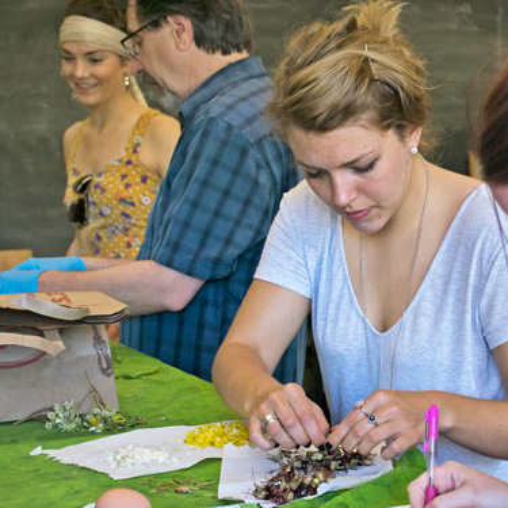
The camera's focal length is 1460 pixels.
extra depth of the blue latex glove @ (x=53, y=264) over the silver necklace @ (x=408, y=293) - 0.6 meters.
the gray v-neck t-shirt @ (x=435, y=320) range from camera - 2.3 meters.
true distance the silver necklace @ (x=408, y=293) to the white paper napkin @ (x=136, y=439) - 0.5 meters.
